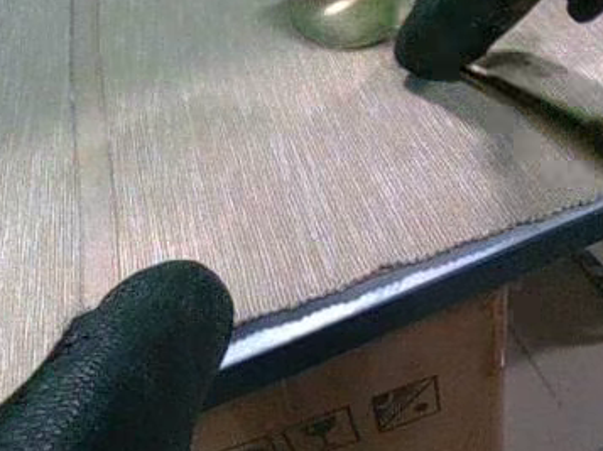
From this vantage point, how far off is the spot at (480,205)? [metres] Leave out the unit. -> 0.220
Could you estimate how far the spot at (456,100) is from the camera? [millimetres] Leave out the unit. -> 254
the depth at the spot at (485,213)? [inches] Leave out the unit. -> 8.5
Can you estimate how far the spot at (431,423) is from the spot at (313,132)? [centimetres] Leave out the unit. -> 33.9
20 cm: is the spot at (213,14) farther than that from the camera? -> yes
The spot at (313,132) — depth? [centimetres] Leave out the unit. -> 25.9
